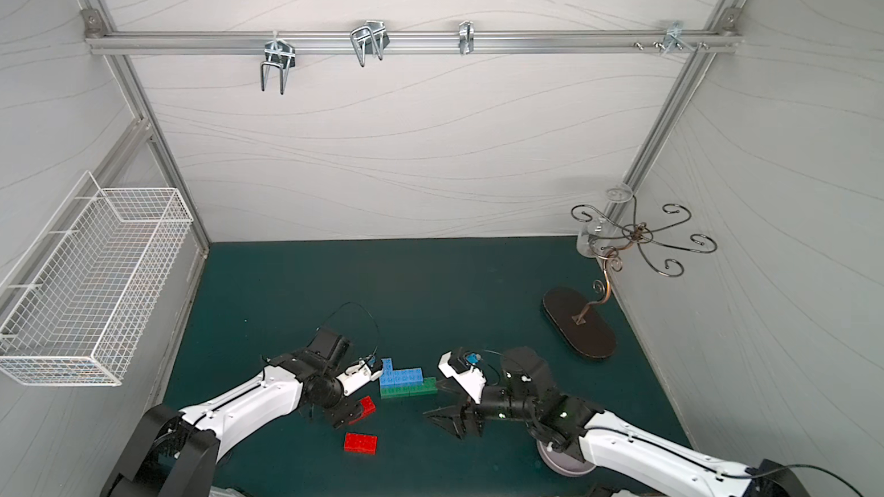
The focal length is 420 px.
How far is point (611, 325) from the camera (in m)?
1.04
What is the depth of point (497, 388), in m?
0.71
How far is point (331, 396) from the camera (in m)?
0.75
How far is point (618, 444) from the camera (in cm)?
54.7
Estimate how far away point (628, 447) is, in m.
0.54
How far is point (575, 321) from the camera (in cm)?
104.9
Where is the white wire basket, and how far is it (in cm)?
(76, 309), 69.6 cm
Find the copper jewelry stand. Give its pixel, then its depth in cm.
(590, 326), 103.5 cm
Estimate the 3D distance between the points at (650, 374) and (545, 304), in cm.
28.3
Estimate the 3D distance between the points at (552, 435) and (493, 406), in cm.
10.7
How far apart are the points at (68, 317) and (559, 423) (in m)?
0.79
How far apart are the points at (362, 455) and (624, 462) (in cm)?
49.1
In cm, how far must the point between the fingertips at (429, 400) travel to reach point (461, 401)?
9.0
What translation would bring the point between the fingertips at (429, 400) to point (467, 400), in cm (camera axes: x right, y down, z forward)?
5.6, -2.3, -7.6
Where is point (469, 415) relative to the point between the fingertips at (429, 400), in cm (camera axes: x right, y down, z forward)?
5.7, -0.2, -8.9
